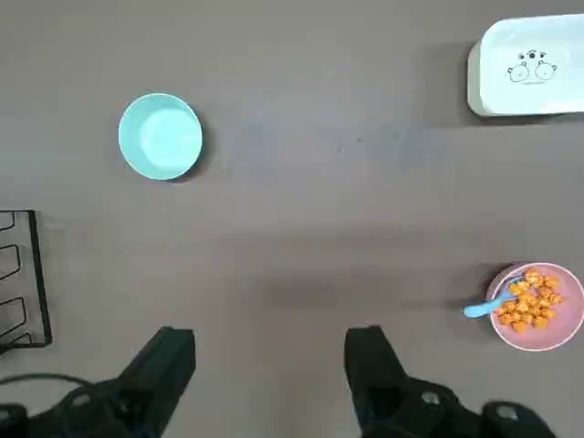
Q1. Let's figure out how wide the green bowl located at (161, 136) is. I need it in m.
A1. It's about 0.119 metres across.

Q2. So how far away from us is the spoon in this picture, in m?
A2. The depth is 0.495 metres.

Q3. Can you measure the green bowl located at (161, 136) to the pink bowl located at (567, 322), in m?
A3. Looks like 0.668 metres.

